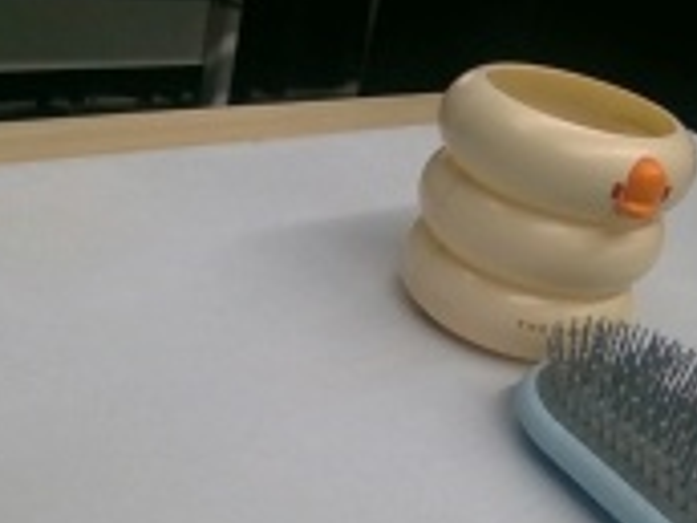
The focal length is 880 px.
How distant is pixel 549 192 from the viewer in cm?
32.6

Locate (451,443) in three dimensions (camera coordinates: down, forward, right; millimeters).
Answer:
(64, 305, 36)

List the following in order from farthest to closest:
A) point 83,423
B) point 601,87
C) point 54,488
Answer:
point 601,87 > point 83,423 > point 54,488

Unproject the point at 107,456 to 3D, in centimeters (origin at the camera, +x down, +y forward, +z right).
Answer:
(5.9, 25.7, -7.3)

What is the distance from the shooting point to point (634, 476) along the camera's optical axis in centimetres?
27.8

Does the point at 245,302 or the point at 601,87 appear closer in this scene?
the point at 245,302

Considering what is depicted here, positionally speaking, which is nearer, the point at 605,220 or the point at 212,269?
the point at 605,220

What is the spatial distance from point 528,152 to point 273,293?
0.119 metres

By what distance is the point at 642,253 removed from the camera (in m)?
0.350

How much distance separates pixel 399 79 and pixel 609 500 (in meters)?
1.590

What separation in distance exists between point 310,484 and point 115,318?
10.5 centimetres

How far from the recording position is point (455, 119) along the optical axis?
0.346 meters

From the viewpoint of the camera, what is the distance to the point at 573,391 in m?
0.309

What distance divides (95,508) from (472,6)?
1480mm

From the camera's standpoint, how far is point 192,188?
442 millimetres

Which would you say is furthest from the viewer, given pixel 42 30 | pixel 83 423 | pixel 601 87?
pixel 42 30

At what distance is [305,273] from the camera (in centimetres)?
39.1

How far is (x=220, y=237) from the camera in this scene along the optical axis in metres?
0.403

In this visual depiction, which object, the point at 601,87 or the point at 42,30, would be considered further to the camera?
the point at 42,30

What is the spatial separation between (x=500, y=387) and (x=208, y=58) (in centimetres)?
180.2

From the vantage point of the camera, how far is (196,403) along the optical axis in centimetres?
29.1

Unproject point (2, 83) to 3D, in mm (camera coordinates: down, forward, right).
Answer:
(-422, 2075, -823)

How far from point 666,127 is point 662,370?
0.101 meters
